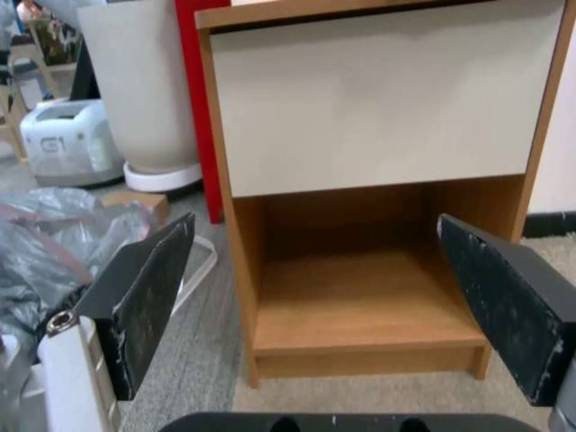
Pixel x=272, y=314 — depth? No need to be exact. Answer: 53 cm
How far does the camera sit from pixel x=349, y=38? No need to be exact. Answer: 30 cm
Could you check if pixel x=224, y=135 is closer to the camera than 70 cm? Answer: yes
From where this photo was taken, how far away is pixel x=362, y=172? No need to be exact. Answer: 36 cm
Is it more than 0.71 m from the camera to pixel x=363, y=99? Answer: no
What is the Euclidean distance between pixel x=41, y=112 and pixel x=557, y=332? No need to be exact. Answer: 161 cm
